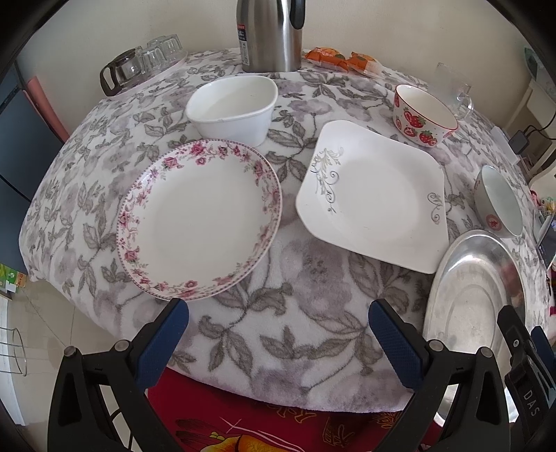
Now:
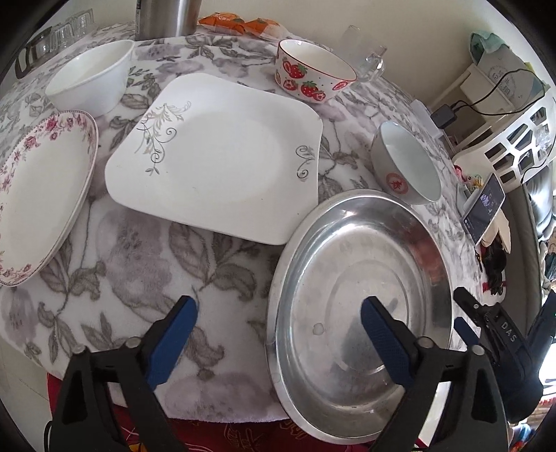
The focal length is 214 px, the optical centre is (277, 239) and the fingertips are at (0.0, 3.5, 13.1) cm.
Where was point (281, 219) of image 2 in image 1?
[427, 254]
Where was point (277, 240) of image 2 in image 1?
[428, 270]
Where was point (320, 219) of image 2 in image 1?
[452, 255]
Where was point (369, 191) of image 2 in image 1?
[478, 231]
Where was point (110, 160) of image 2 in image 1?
[298, 199]
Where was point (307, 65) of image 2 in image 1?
[425, 117]
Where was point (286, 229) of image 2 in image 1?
[433, 262]
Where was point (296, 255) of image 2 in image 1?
[440, 280]
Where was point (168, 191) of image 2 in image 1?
[347, 228]
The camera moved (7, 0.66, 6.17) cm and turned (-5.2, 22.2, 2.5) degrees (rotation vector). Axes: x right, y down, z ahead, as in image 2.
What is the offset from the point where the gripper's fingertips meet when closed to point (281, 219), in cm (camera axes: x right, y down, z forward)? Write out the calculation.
In image 1: (427, 254)
Lens distortion: too large to triangulate
Depth by eye ≈ 15.4 cm
Right of the camera = (x − centre x) × depth ÷ focal length = (281 − 277) × 15.4 ÷ 214 = 0.3 cm
Down from the camera = (y − centre y) × depth ÷ focal length = (219 − 239) × 15.4 ÷ 214 = -1.4 cm
Offset = (right, down, depth) − fingertips = (0.3, -1.4, 15.4) − (0.0, 3.5, 13.1) = (0.3, -4.9, 2.3) cm
Between the fingers? no
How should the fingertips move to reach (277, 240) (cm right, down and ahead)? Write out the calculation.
In image 1: (428, 270)
Lens distortion: too large to triangulate
Depth by eye ≈ 13.9 cm
Right of the camera = (x − centre x) × depth ÷ focal length = (277 − 277) × 13.9 ÷ 214 = 0.0 cm
Down from the camera = (y − centre y) × depth ÷ focal length = (240 − 239) × 13.9 ÷ 214 = 0.1 cm
Offset = (right, down, depth) − fingertips = (0.0, 0.1, 13.9) − (0.0, 3.5, 13.1) = (0.0, -3.4, 0.8) cm
Between the fingers? no
